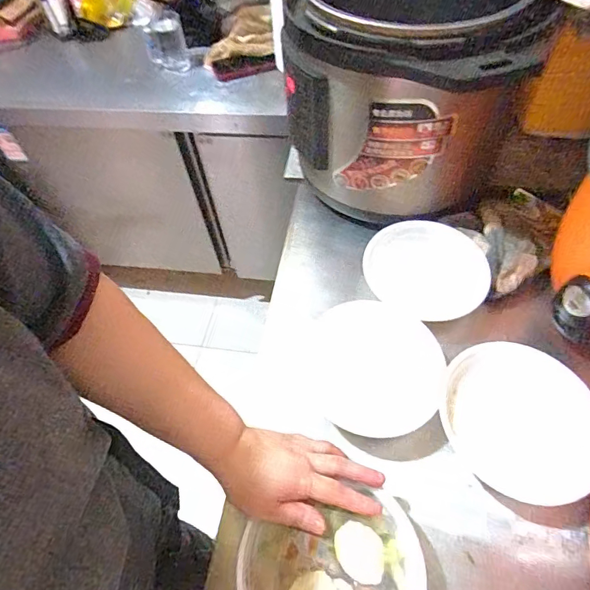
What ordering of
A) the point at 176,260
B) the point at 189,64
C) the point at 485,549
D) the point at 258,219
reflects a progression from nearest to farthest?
the point at 485,549
the point at 189,64
the point at 258,219
the point at 176,260

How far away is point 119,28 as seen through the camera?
3.309 feet

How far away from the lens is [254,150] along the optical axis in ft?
2.96

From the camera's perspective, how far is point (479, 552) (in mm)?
432

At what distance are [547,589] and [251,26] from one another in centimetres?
103.7

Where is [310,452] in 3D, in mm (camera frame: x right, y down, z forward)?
(15, 154, 429)

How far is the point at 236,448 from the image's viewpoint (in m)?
0.40

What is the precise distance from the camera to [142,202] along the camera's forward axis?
1.12 meters

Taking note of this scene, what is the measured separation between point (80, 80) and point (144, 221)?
0.42m

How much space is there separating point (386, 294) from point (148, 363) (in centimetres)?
30.2

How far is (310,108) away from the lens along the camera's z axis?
54.2 centimetres

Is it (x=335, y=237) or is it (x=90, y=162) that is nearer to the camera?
(x=335, y=237)

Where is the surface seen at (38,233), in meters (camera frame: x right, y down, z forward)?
(-0.185, -0.045, 0.298)

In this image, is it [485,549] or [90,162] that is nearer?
[485,549]

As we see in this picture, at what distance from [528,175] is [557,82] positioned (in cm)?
13.8

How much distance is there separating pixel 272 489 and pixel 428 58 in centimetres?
45.8

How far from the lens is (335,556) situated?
15.42 inches

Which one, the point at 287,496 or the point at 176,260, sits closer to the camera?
the point at 287,496

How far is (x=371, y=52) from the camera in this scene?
1.427ft

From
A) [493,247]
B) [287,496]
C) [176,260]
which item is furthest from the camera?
[176,260]

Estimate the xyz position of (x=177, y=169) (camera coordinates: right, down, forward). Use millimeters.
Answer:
(-290, -313, 1010)

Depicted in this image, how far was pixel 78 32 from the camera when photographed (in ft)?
3.41

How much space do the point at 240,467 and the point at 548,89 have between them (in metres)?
0.68
